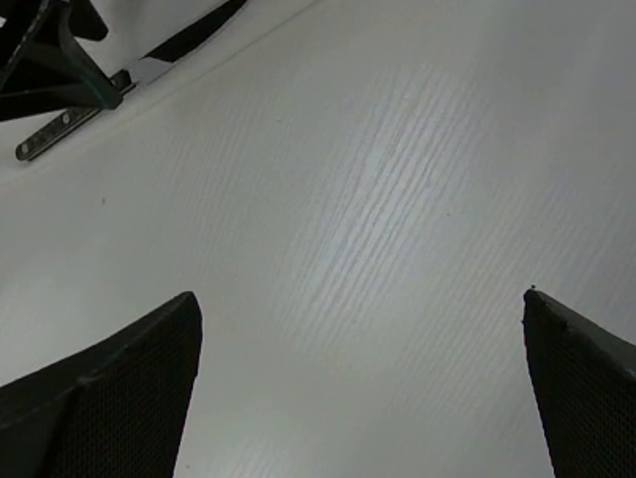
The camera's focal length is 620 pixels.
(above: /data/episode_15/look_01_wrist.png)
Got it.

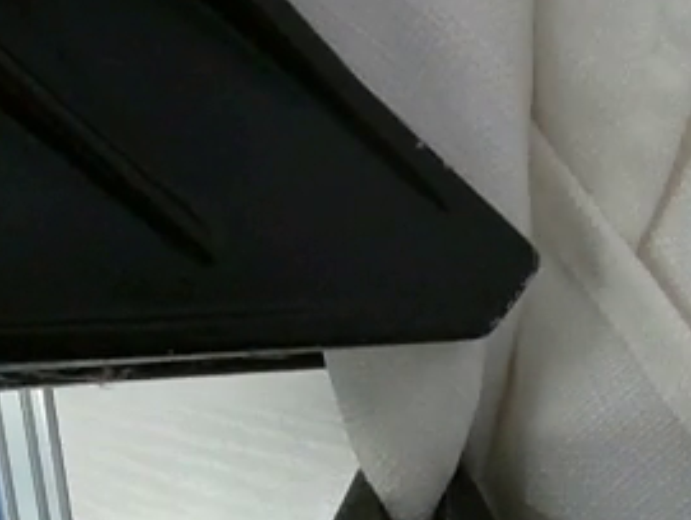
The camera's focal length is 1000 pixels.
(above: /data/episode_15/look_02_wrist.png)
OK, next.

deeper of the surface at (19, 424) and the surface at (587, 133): the surface at (19, 424)
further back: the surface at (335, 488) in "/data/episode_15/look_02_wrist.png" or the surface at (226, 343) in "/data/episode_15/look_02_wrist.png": the surface at (335, 488) in "/data/episode_15/look_02_wrist.png"
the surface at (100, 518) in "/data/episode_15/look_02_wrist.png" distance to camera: 28.0 centimeters
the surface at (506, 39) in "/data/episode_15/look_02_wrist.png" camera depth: 12.6 centimeters
